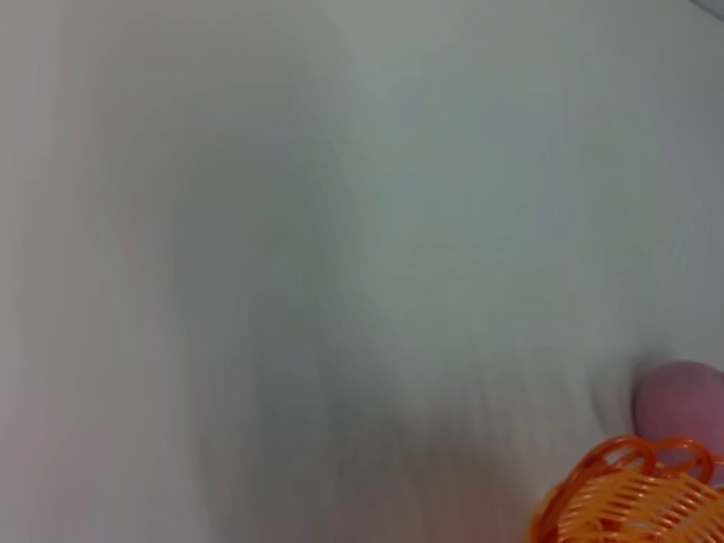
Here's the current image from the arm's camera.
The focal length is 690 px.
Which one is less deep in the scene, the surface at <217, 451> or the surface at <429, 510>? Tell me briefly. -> The surface at <217, 451>, I think.
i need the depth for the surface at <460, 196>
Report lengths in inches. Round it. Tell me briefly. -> Looks like 12 in.
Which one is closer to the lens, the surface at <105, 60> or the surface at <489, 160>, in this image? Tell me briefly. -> That's the surface at <105, 60>.
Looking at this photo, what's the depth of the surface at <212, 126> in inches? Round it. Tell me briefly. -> Around 9 in.
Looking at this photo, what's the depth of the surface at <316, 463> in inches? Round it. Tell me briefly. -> Looks like 9 in.
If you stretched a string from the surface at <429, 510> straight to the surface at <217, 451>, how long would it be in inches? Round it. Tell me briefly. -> About 3 in.
